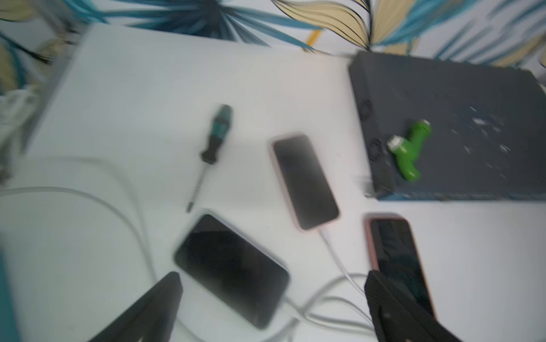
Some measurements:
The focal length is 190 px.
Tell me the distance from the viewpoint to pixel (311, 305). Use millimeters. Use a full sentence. Looking through the camera, pixel (311, 305) is about 253 mm away.
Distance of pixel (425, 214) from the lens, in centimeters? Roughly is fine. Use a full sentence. Along the camera's viewing axis, pixel (425, 214) is 33 cm out.
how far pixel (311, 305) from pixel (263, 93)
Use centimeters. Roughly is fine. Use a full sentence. Measured point to point, pixel (311, 305) and pixel (263, 93) are 34 cm apart.
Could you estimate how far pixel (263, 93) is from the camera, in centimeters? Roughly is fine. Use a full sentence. Pixel (263, 93) appears at a camera distance of 37 cm.
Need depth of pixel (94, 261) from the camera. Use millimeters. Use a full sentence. The camera sees pixel (94, 261) at a depth of 237 mm.
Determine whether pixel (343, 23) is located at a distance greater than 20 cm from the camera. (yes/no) yes
